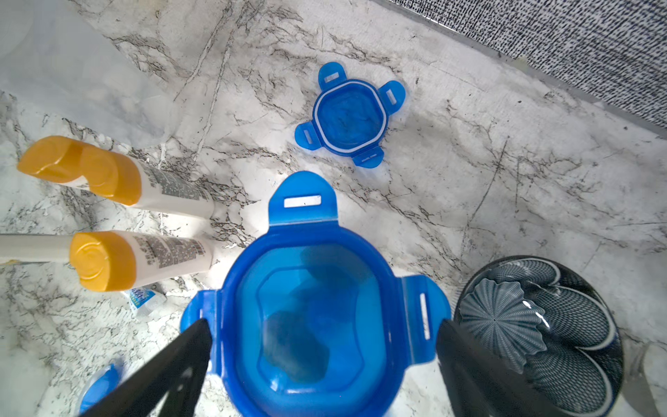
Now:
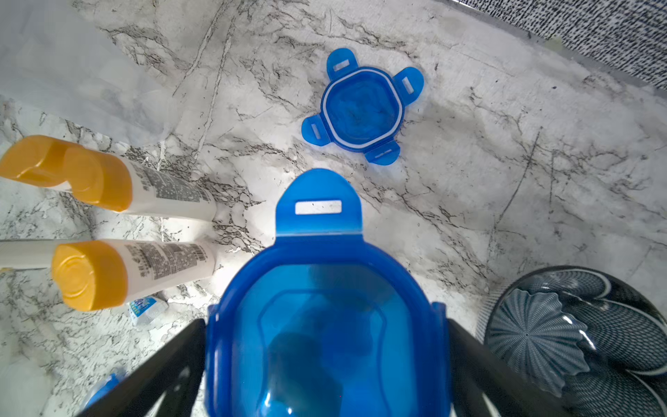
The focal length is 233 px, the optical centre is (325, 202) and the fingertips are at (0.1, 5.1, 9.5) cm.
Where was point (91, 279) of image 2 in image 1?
[106, 263]
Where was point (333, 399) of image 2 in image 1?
[321, 361]
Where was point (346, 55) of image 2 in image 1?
[336, 68]
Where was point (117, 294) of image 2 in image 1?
[128, 278]
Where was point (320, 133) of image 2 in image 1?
[312, 138]
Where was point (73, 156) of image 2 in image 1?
[90, 154]
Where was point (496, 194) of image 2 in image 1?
[469, 195]
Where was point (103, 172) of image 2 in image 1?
[117, 169]
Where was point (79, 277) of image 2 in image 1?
[95, 261]
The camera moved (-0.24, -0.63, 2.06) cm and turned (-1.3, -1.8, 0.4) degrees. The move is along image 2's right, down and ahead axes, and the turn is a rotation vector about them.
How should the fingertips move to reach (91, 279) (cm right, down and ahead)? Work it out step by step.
Match in image 1: (106, 263)
Lens distortion: small
Without the rotation = (106, 263) rotated by (1.3, 1.8, -0.4) degrees = (121, 257)
Parallax in x = 121 − 91 = 30 px
Pixels from centre = 121 − 325 = -204 px
Depth = (focal length × move right − pixels from centre × move ahead) ÷ parallax = (233 × (-0.24) − (-204) × 2.06) ÷ 30 = (-55.92 − (-420.24)) ÷ 30 = 364.32 ÷ 30 = 12.1 cm
Right of the camera ≈ -12.1 cm
Down from the camera ≈ 3.7 cm
From the fingertips = (right, down, depth) − fingertips = (-12.1, 3.7, 12.1) − (0.1, 5.1, 9.5) = (-12.2, -1.4, 2.6) cm
Between the fingers? no
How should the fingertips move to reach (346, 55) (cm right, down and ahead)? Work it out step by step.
Match in image 1: (336, 68)
Lens distortion: small
Without the rotation = (336, 68) rotated by (1.3, 1.8, -0.4) degrees = (343, 61)
Parallax in y = 61 − 55 = 6 px, too small to triangulate
Estimated depth ≈ 25.0 cm
Right of the camera ≈ 2.3 cm
Down from the camera ≈ -14.7 cm
From the fingertips = (right, down, depth) − fingertips = (2.3, -14.7, 25.0) − (0.1, 5.1, 9.5) = (2.2, -19.8, 15.5) cm
Between the fingers? no
